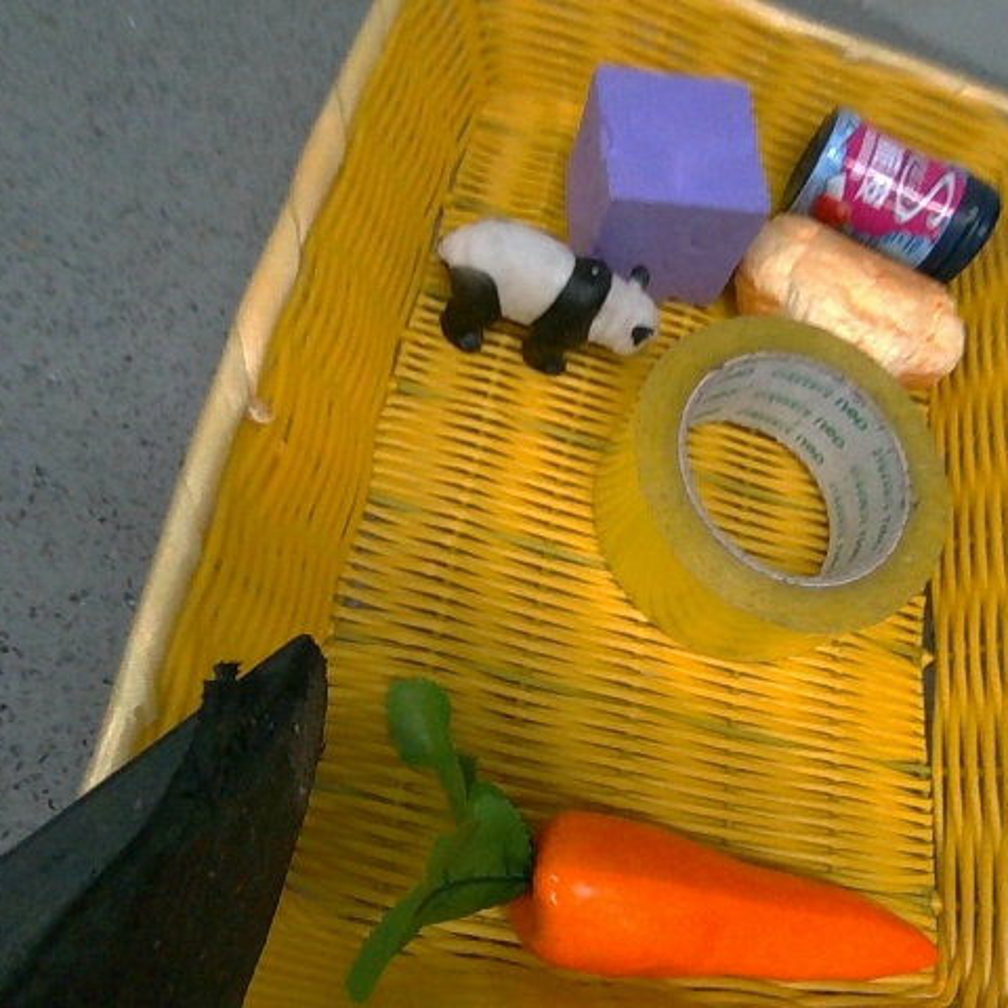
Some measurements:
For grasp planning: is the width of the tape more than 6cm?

Yes.

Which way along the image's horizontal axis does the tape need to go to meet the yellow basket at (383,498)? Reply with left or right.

Left.

